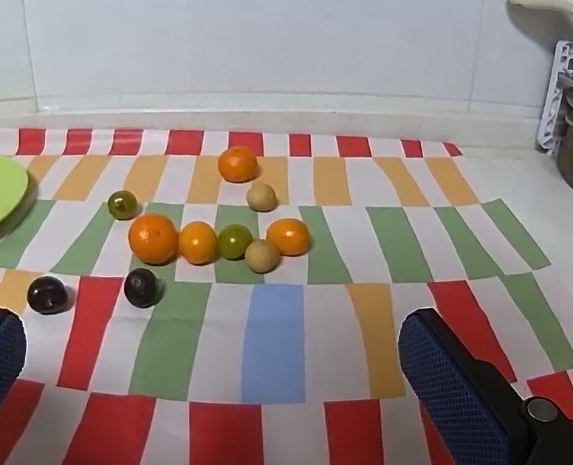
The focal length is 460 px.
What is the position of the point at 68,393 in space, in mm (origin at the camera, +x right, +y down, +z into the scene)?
(-131, 105, 249)

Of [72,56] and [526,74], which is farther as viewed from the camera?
[526,74]

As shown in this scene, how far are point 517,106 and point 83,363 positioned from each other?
0.631 meters

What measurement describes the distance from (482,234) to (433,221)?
53mm

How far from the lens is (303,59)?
0.531 metres

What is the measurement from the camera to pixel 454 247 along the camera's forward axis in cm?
40.8

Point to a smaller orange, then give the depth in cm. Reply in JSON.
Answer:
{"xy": [197, 243], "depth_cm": 35.5}

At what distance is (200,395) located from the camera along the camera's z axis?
0.863ft

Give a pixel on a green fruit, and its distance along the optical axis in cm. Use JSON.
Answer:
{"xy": [235, 243], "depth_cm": 36.7}

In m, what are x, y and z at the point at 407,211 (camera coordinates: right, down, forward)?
(0.124, -0.019, 0.454)

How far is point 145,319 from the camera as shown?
0.311 metres

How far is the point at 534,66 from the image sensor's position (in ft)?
1.831

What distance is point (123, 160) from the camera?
1.680 feet

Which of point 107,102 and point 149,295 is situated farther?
point 107,102

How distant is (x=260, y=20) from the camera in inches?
19.56

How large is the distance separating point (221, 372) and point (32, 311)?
0.152m

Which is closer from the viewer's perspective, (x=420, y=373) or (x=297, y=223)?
(x=420, y=373)

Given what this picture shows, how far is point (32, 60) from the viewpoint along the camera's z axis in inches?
19.25

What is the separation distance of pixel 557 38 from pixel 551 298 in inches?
16.32
